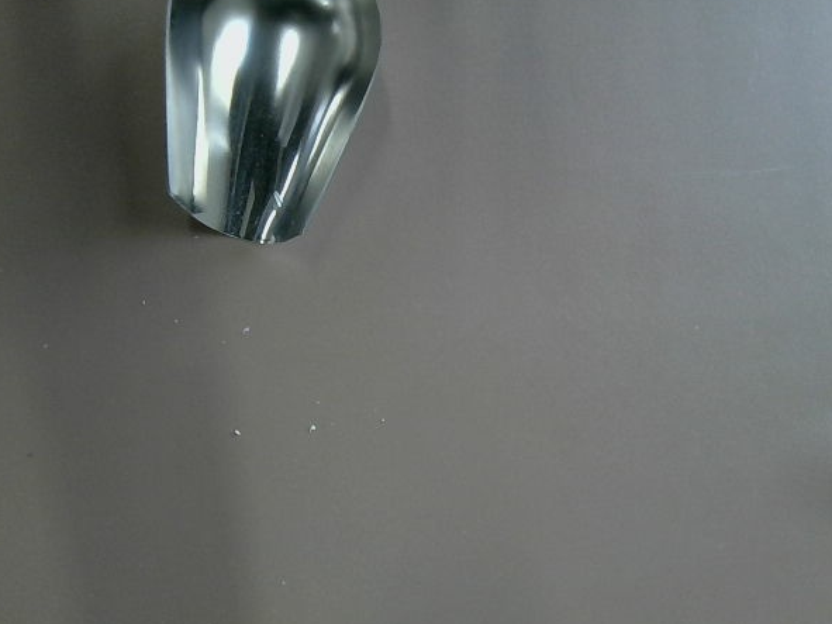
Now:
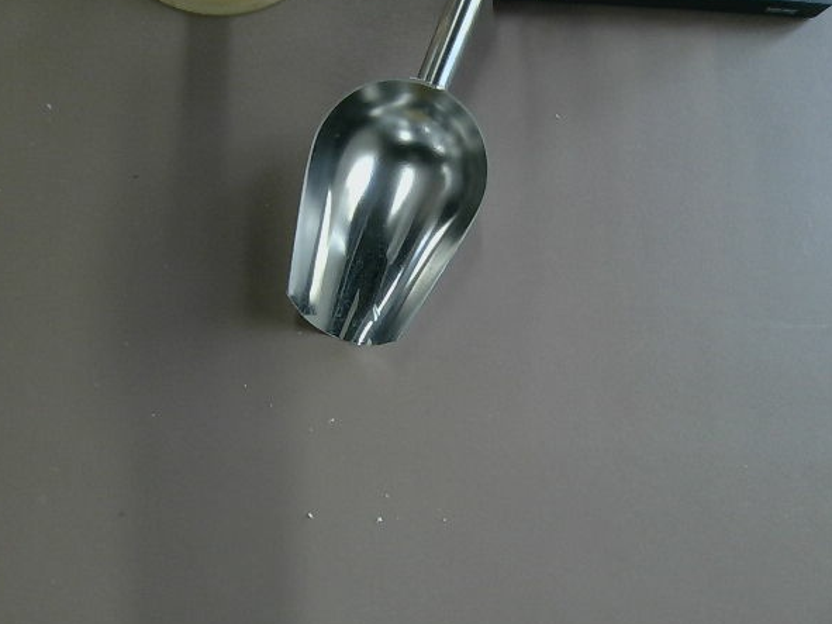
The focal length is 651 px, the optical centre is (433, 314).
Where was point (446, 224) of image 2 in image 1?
[342, 93]
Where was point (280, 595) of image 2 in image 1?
[217, 516]
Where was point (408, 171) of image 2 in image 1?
[291, 33]
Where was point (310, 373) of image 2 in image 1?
[214, 281]
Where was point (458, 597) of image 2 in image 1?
[405, 497]
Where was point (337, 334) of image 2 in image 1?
[236, 234]
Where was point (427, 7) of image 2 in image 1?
out of view
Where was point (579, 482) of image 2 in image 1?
[521, 365]
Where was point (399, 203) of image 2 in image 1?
[285, 74]
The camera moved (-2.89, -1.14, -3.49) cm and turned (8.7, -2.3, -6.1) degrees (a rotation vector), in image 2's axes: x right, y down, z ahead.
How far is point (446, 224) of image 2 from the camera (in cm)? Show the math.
Match in image 1: (342, 93)
Lens distortion: small
Without the rotation = (342, 93) rotated by (-8.7, 2.3, 6.1) degrees = (389, 193)
Parallax in x = 389 − 446 = -57 px
Pixels from centre = 389 − 433 = -44 px
Depth = (focal length × move right − pixels from centre × move ahead) ÷ parallax = (651 × (-2.89) − (-44) × (-3.49)) ÷ (-57) = (-1881.39 − 153.56) ÷ (-57) = -2034.95 ÷ (-57) = 35.7 cm
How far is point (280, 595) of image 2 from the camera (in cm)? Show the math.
Match in image 1: (217, 516)
Lens distortion: small
Without the rotation = (217, 516) rotated by (-8.7, 2.3, 6.1) degrees = (208, 602)
Parallax in x = 208 − 280 = -72 px
Pixels from centre = 208 − 433 = -225 px
Depth = (focal length × move right − pixels from centre × move ahead) ÷ parallax = (651 × (-2.89) − (-225) × (-3.49)) ÷ (-72) = (-1881.39 − 785.25) ÷ (-72) = -2666.64 ÷ (-72) = 37.0 cm
